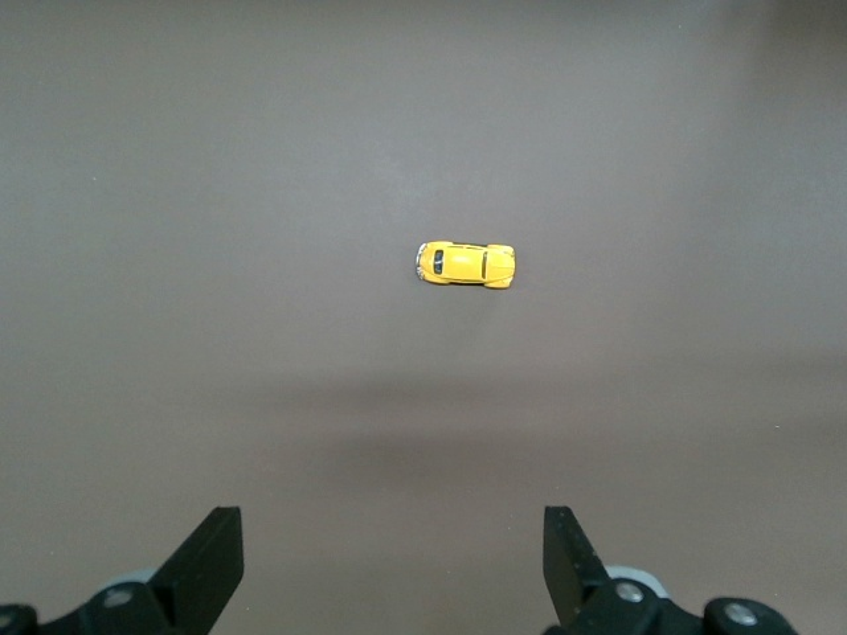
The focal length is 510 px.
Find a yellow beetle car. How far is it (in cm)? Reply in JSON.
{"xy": [442, 263], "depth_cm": 55.8}
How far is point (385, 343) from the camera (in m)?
0.594
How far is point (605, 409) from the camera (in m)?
0.614
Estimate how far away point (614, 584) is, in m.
0.107
